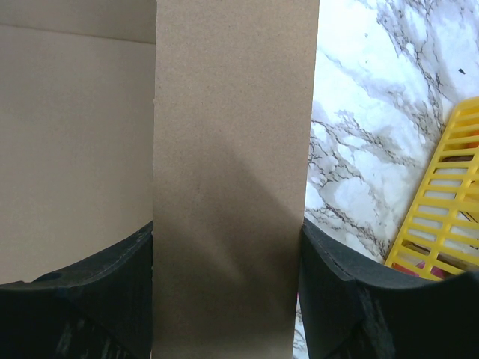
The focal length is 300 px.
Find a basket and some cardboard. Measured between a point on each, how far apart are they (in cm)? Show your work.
Basket: at (436, 243), depth ≈ 28.7 cm
Cardboard: at (235, 60), depth ≈ 10.7 cm
Gap in the image plane ≈ 22.2 cm
Depth gap = 28.7 - 10.7 = 18.0 cm
Total distance = sqrt(gap in the image plane^2 + depth gap^2) = sqrt(22.2^2 + 18.0^2) = 28.6 cm
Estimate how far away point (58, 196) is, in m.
0.258
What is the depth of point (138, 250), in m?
0.100
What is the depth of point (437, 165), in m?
0.329
